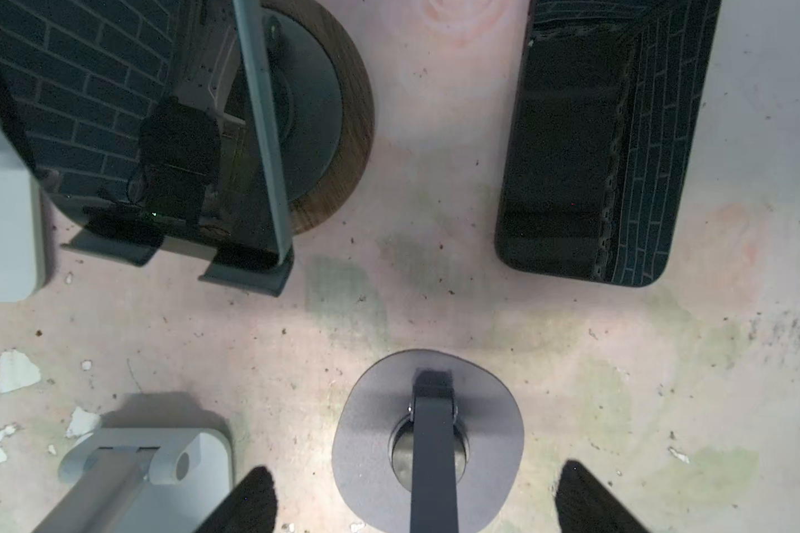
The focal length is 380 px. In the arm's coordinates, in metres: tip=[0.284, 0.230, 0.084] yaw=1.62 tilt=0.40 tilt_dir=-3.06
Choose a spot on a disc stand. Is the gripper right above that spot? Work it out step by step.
Disc stand: pixel (369, 439)
Where the gripper would land: (410, 374)
Offset right in the picture ≈ -0.017 m
Offset up in the picture ≈ -0.029 m
Picture right, in the arm's axes = (cos(yaw), sin(yaw)) = (cos(1.62), sin(1.62)) = (-0.049, 0.999)
Picture up, in the arm's axes = (-sin(yaw), cos(yaw)) = (-0.999, -0.049)
Move = offset right × picture right + offset up × picture up = -0.017 × (-0.049, 0.999) + (-0.029) × (-0.999, -0.049) = (0.030, -0.016) m
New position = tip + move = (0.284, 0.230) + (0.030, -0.016) = (0.314, 0.214) m
Distance to move = √(0.030² + (-0.016)²) = 0.034 m
Lined up (within 0.02 m)? 0.034 ≥ 0.02, so no
